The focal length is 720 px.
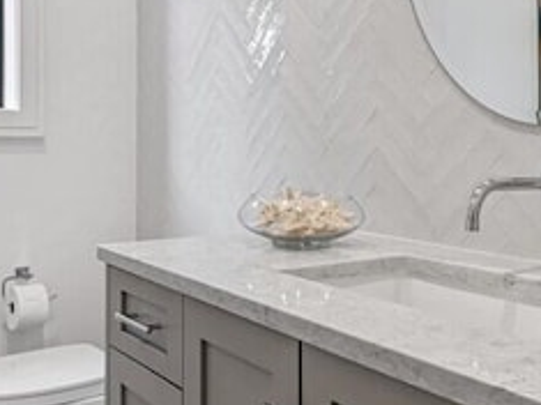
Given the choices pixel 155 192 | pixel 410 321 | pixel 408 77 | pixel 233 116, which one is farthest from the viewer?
pixel 155 192

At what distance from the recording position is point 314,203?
1493mm

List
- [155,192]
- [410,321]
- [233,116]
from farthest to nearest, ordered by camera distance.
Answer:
[155,192]
[233,116]
[410,321]

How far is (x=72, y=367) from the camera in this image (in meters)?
2.10

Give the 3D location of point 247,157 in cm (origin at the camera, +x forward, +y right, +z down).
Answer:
(208, -7, -13)

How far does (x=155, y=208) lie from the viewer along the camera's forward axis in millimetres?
2626

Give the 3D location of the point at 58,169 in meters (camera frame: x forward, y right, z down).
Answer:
(2.57, -0.76, -0.12)

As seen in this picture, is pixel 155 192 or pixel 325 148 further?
pixel 155 192

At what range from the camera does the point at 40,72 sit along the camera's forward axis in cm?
251

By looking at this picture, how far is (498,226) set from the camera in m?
1.38

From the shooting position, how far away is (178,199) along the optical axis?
2477 mm

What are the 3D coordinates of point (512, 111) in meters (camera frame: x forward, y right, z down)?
(1.35, 0.45, -0.17)

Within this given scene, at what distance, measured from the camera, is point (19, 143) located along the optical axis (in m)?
2.49

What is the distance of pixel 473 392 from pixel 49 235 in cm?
212

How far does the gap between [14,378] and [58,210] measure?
2.44 feet

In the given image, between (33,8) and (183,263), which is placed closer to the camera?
(183,263)

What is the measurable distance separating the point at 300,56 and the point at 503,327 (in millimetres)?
948

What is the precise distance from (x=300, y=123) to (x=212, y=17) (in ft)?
1.91

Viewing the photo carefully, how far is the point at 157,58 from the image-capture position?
2.57 m

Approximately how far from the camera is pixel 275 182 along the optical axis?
197 cm

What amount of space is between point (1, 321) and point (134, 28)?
116 cm

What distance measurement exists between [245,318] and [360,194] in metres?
0.72

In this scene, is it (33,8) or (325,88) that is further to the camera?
(33,8)
